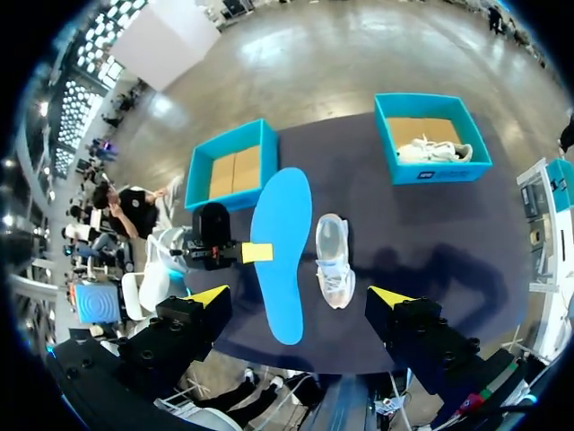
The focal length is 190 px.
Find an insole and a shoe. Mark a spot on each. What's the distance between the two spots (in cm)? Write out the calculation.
Insole: pixel (282, 251), depth ≈ 24.3 cm
Shoe: pixel (334, 260), depth ≈ 43.4 cm
Gap in the image plane ≈ 11.6 cm
Depth gap = 43.4 - 24.3 = 19.1 cm
Straight-line distance = √(gap in the image plane² + depth gap²) = √(11.6² + 19.1²) = 22.3 cm
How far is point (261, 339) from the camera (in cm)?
60.9
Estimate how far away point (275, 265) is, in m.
0.24
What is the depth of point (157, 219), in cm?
133.8
